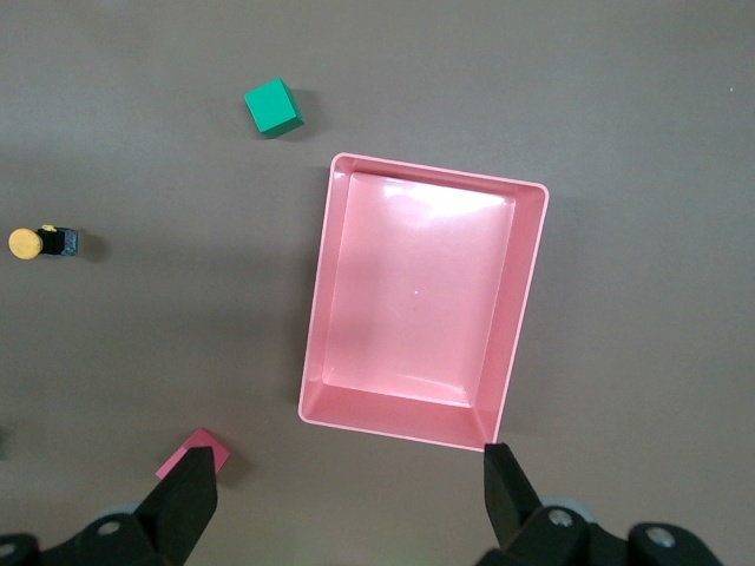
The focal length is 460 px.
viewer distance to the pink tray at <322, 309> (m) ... 0.579
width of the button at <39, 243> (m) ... 0.039
